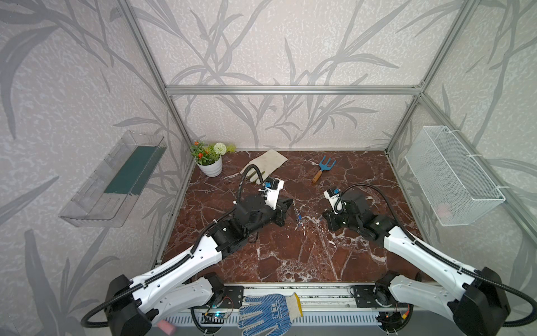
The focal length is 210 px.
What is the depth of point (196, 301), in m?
0.598
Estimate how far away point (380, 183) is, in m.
1.095
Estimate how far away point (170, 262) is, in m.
0.454
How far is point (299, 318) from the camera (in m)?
0.713
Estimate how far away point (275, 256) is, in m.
0.851
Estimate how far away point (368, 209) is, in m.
0.622
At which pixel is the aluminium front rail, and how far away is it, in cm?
(327, 310), 73.1 cm
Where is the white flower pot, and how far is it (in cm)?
(214, 169), 105.9 cm
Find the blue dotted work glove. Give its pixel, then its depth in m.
(280, 310), 0.721 m
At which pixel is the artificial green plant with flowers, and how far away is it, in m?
(202, 156), 0.995 m
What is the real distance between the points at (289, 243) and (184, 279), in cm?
49.9
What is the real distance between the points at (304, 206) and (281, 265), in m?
0.291
